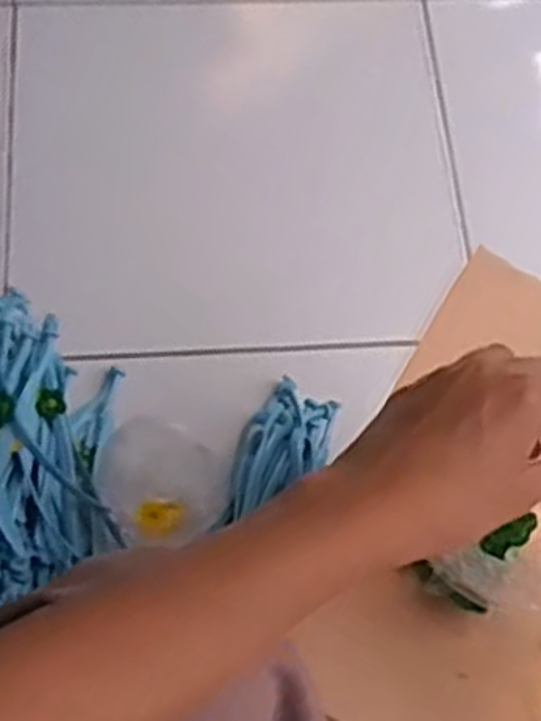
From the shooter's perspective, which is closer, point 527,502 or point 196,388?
point 527,502

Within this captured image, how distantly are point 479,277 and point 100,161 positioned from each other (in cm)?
45.3

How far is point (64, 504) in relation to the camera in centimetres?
73.5

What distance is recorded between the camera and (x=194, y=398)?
31.66 inches

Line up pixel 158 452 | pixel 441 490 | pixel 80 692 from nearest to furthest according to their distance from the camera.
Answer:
pixel 80 692, pixel 441 490, pixel 158 452

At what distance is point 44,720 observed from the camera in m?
0.283

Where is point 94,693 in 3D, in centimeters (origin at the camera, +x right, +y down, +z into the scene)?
(-5.3, 9.9, 29.3)

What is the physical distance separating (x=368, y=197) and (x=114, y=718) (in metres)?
0.670

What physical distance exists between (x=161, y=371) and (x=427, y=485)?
1.611ft

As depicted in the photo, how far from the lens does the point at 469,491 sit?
1.171 feet

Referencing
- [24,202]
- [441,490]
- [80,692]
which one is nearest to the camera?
[80,692]

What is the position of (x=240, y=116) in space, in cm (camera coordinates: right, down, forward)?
(-2.7, -21.6, 95.3)

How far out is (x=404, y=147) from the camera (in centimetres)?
91.5

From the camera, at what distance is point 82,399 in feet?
2.605

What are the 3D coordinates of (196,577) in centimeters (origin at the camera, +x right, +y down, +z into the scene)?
(-2.4, 7.1, 32.5)

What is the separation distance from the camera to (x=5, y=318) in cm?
73.8

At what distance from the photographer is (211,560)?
33.1cm

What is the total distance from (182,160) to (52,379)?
0.923ft

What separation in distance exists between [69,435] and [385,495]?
0.446 metres

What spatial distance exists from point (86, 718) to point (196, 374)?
539 mm

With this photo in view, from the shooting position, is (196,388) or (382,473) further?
(196,388)

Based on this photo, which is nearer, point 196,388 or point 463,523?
point 463,523

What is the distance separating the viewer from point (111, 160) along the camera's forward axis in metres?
0.923
